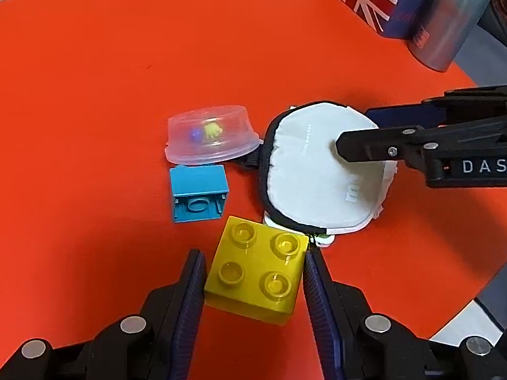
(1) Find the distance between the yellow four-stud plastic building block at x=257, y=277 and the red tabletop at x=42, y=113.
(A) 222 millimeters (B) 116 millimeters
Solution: A
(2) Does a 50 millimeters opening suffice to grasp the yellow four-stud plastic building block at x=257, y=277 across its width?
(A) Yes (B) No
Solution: A
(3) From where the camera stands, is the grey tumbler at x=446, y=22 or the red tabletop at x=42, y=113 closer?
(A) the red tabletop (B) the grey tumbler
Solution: A
